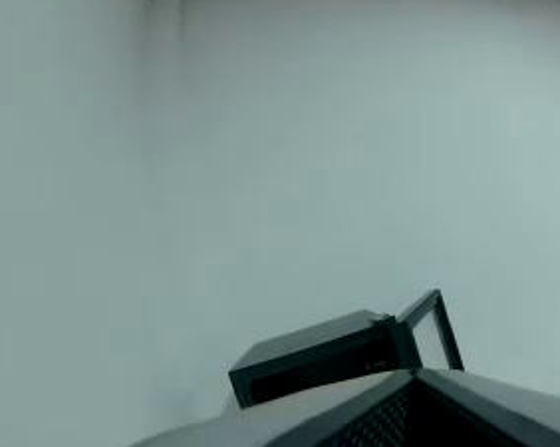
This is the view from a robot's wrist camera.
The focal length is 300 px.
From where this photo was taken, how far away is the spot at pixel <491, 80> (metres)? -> 1.118 m
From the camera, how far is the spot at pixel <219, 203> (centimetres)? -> 110.0 cm
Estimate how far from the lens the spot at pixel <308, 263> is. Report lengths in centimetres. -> 103.6 cm
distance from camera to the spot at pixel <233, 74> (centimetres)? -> 121.1 cm
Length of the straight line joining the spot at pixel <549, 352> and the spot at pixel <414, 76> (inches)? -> 55.4 in
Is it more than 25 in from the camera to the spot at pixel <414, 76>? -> yes
